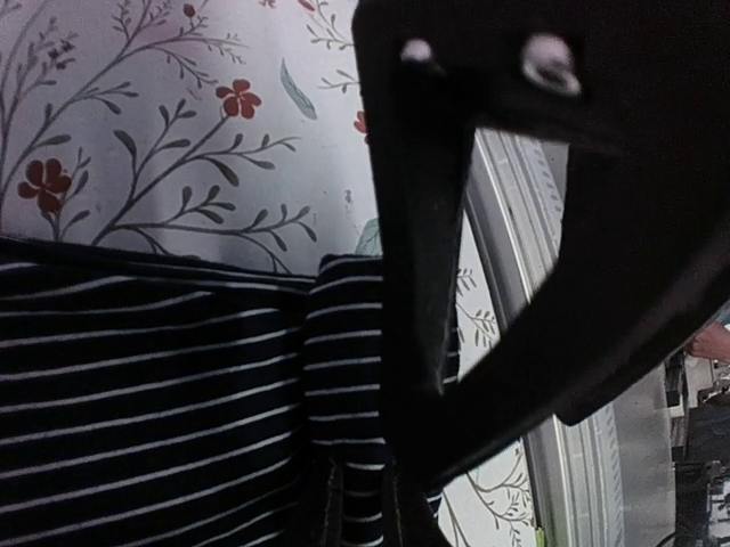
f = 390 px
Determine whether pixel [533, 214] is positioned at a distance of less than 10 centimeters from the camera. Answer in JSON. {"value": false}
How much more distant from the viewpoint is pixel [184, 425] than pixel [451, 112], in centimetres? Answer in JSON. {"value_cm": 2.6}
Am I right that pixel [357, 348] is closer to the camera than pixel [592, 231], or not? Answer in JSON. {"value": false}
